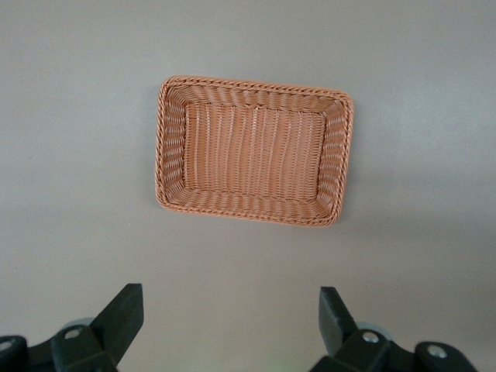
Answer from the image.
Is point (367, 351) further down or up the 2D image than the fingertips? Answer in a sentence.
In the 2D image, point (367, 351) appears further down.
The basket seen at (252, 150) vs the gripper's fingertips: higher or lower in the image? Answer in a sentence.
The basket seen at (252, 150) is higher in the image.
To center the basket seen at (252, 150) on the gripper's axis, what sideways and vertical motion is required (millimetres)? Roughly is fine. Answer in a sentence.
The gripper should go 13mm right and 100mm up.
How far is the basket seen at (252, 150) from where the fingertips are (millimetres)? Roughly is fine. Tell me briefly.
My estimate: 446mm.
